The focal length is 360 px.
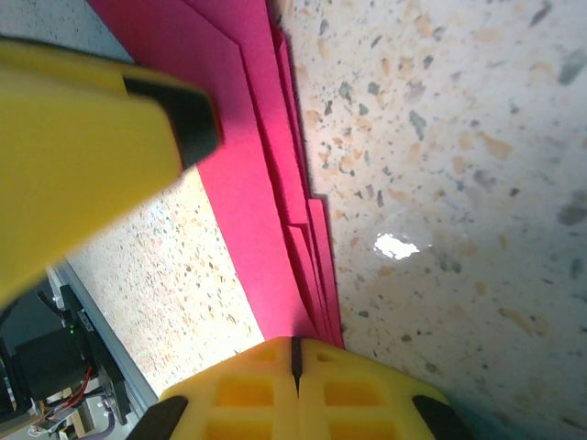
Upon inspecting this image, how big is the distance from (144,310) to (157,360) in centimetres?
3.5

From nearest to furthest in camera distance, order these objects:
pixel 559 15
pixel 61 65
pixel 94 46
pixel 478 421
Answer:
pixel 559 15
pixel 478 421
pixel 61 65
pixel 94 46

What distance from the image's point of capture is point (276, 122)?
76mm

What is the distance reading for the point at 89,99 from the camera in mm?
55

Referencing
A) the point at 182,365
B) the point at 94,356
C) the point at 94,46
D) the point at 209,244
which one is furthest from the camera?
the point at 94,356

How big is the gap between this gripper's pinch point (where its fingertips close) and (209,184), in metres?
0.054

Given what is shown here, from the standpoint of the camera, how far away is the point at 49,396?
0.367 meters

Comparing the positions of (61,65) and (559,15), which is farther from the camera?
(61,65)

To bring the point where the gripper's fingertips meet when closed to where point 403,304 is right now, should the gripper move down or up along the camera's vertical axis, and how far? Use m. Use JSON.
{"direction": "up", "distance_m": 0.019}

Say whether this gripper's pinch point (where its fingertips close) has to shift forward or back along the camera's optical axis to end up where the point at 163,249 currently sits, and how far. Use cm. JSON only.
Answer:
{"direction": "forward", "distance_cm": 6.3}

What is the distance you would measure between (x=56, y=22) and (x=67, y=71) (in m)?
0.143

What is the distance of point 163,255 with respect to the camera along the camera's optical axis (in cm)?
15.7

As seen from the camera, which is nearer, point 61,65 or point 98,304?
point 61,65

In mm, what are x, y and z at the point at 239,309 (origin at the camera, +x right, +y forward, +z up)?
(-18, 116, -28)

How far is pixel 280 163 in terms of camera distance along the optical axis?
7.9 cm

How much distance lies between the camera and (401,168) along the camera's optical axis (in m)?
0.059

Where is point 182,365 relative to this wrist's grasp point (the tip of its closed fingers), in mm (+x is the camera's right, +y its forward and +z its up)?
(-58, 87, -37)

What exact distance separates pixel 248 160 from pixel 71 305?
0.439m

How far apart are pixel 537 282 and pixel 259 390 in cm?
5.1

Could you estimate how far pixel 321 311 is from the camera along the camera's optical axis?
0.083 meters

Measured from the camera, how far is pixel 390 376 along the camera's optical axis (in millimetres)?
69

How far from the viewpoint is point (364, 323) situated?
0.248 feet

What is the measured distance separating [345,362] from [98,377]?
41.2 cm

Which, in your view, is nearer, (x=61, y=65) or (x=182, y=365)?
(x=61, y=65)

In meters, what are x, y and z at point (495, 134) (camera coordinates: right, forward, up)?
(0.027, 0.047, 0.012)

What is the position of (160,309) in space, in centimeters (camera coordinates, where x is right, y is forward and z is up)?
(-6.9, 18.4, -4.4)

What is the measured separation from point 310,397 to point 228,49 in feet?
0.239
